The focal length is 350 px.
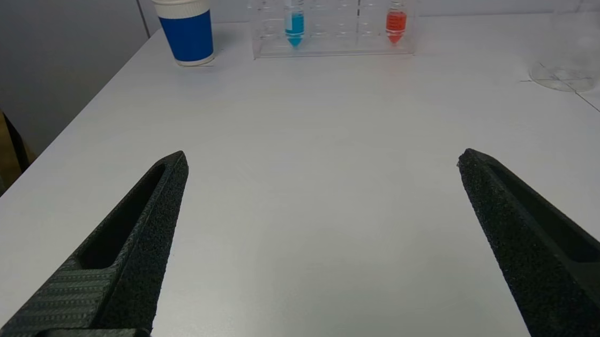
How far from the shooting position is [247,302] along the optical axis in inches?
9.19

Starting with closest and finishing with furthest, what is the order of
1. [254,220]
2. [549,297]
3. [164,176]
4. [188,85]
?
[549,297] < [164,176] < [254,220] < [188,85]

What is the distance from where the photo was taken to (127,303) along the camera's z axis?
75mm

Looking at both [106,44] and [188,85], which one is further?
[106,44]

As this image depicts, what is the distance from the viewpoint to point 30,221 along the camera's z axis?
0.298 meters

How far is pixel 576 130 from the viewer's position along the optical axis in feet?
1.195

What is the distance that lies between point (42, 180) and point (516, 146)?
1.562ft

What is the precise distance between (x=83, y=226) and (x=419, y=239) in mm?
278

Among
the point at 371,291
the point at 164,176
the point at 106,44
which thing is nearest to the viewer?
the point at 164,176

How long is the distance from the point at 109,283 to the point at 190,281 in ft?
0.626

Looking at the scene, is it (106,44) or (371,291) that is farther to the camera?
(106,44)

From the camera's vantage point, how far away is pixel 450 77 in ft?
1.518

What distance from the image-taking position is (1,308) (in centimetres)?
23.9

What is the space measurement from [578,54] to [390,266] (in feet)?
1.268

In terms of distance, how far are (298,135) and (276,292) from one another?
18.4 centimetres

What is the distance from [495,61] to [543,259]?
0.505 metres

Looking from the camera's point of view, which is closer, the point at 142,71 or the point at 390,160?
the point at 390,160

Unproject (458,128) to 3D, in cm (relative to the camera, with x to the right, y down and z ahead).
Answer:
(17.2, -4.3, 37.3)

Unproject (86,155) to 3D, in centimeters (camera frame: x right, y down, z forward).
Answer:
(-22.7, -1.4, 36.5)

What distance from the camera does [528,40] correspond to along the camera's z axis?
1.795ft

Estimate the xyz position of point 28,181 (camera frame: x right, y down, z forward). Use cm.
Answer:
(-26.9, 1.2, 33.8)

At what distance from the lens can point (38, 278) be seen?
25.6cm

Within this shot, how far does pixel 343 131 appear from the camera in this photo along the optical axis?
1.235ft
